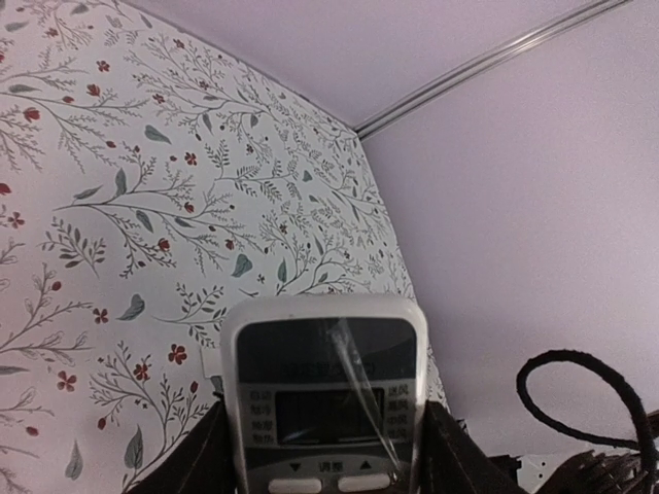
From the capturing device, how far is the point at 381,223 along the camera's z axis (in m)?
0.697

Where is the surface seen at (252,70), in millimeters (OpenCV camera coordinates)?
(-122, -284, 525)

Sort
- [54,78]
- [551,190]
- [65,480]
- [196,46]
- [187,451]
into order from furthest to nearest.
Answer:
1. [551,190]
2. [196,46]
3. [54,78]
4. [65,480]
5. [187,451]

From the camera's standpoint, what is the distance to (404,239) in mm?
783

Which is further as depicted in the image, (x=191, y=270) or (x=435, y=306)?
(x=435, y=306)

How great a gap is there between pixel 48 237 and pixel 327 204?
0.407 meters

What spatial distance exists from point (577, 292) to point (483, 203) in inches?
10.72

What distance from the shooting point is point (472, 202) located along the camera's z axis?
704 millimetres

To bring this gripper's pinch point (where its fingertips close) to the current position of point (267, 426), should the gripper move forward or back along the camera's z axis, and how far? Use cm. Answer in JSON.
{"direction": "back", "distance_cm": 1.7}

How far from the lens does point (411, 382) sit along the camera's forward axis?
0.268ft

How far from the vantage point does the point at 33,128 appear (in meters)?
0.203

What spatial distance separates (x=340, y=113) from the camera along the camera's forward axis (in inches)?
30.35

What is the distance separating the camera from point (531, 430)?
0.582 m

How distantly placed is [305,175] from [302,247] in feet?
0.443

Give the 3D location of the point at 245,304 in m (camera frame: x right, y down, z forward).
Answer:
(-0.019, 0.015, 0.081)

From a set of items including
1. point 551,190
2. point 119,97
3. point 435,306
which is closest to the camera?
point 119,97

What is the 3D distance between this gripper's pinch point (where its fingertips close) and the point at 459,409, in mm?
718

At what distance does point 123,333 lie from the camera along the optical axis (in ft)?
0.720

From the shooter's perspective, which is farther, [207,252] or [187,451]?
[207,252]

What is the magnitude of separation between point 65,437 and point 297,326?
20.0cm

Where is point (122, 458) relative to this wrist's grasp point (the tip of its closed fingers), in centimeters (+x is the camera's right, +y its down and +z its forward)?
(-13.7, 9.2, 8.3)

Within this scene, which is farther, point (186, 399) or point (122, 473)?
point (186, 399)

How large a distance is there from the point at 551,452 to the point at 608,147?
0.647m

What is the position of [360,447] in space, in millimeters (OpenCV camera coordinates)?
(9, 51, 78)

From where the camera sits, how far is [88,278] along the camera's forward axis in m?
0.212

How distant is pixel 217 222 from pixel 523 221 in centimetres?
59.0

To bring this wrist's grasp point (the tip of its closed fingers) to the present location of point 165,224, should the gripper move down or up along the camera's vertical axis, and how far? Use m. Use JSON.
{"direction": "up", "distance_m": 0.067}
